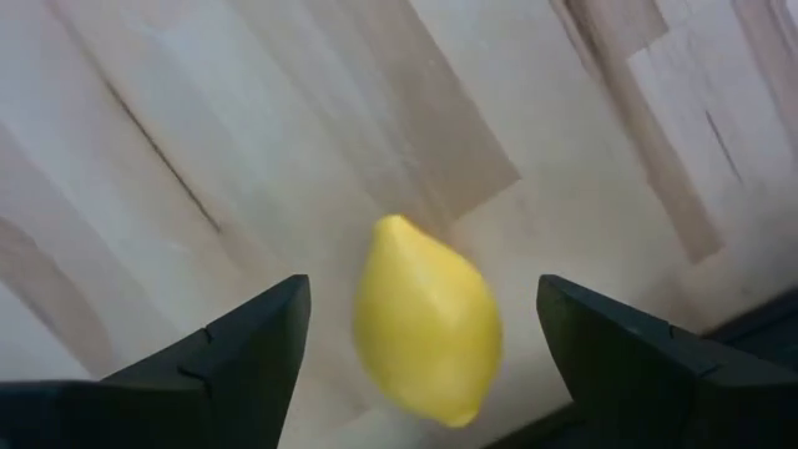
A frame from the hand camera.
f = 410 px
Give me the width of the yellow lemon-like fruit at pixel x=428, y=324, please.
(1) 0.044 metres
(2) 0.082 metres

1

